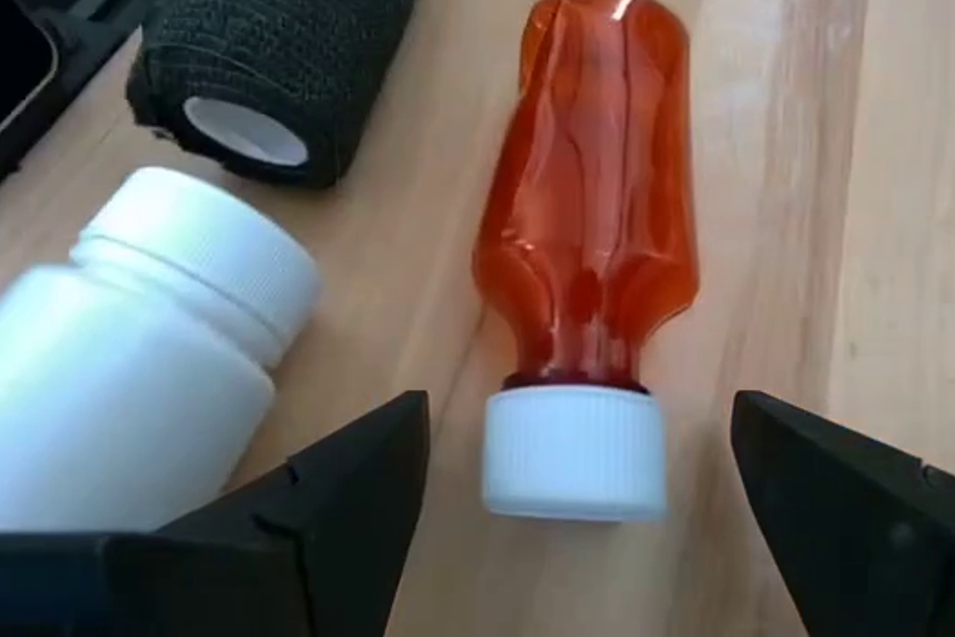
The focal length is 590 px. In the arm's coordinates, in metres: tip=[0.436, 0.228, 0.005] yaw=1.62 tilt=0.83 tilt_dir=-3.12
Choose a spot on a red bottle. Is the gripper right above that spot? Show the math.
Red bottle: at (587, 256)
Where the gripper would land: (578, 412)
Offset right in the picture ≈ 0.000 m
Offset up in the picture ≈ 0.020 m
Picture right, in the arm's axes = (cos(yaw), sin(yaw)) = (cos(1.62), sin(1.62)) = (-0.049, 0.999)
Picture up, in the arm's axes = (-sin(yaw), cos(yaw)) = (-0.999, -0.049)
Move = offset right × picture right + offset up × picture up = 0.000 × (-0.049, 0.999) + 0.020 × (-0.999, -0.049) = (-0.020, -0.001) m
Target = tip + move = (0.436, 0.228) + (-0.020, -0.001) = (0.416, 0.227) m
Distance to move = √((-0.020)² + (-0.001)²) = 0.02002 m
Lined up (within 0.02 m)? 0.02002 ≥ 0.02, so no
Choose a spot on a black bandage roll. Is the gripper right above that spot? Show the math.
Black bandage roll: at (275, 66)
Where the gripper would land: (578, 412)
Offset right in the picture ≈ -0.058 m
Offset up in the picture ≈ 0.058 m
Picture right, in the arm's axes = (cos(yaw), sin(yaw)) = (cos(1.62), sin(1.62)) = (-0.049, 0.999)
Picture up, in the arm's axes = (-sin(yaw), cos(yaw)) = (-0.999, -0.049)
Move = offset right × picture right + offset up × picture up = -0.058 × (-0.049, 0.999) + 0.058 × (-0.999, -0.049) = (-0.055, -0.061) m
Target = tip + move = (0.436, 0.228) + (-0.055, -0.061) = (0.381, 0.167) m
Distance to move = √((-0.055)² + (-0.061)²) = 0.082 m
Lined up (within 0.02 m)? 0.082 ≥ 0.02, so no
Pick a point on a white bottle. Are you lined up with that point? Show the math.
White bottle: at (111, 376)
Where the gripper would land: (578, 412)
Offset right in the picture ≈ -0.069 m
Offset up in the picture ≈ -0.005 m (measured parallel to the ground, though from here the point appears above the landing spot)
Picture right, in the arm's axes = (cos(yaw), sin(yaw)) = (cos(1.62), sin(1.62)) = (-0.049, 0.999)
Picture up, in the arm's axes = (-sin(yaw), cos(yaw)) = (-0.999, -0.049)
Move = offset right × picture right + offset up × picture up = -0.069 × (-0.049, 0.999) + (-0.005) × (-0.999, -0.049) = (0.008, -0.069) m
Target = tip + move = (0.436, 0.228) + (0.008, -0.069) = (0.444, 0.159) m
Distance to move = √(0.008² + (-0.069)²) = 0.069 m
Lined up (within 0.02 m)? 0.069 ≥ 0.02, so no
